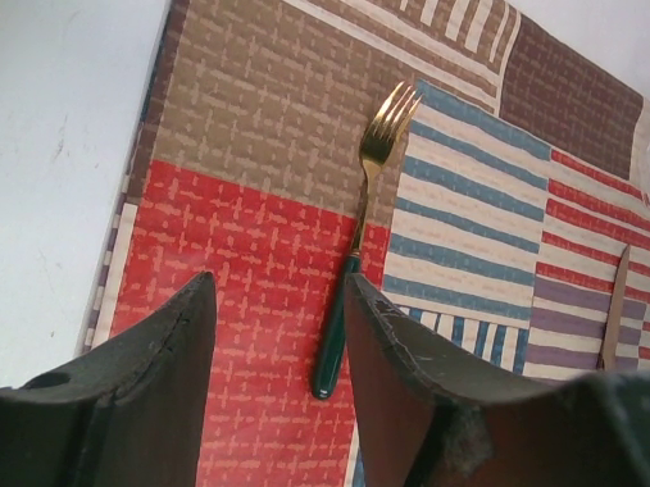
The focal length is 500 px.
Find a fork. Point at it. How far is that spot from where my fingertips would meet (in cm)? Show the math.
Where the fingertips would meet: at (278, 286), depth ≈ 14.9 cm
Fork: at (382, 132), depth ≈ 31.2 cm
Ahead = object depth - fingertip depth = 31.2 - 14.9 = 16.3 cm
Right of the fingertips ≈ 6.3 cm
Down from the fingertips ≈ -7.6 cm
Straight-line distance = sqrt(ahead^2 + right^2 + down^2) = sqrt(16.3^2 + 6.3^2 + (-7.6)^2) = 19.1 cm
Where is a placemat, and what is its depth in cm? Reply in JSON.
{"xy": [303, 14], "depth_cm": 28.7}
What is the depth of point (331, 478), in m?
0.293
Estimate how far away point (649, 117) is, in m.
0.472
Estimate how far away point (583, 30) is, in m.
0.422
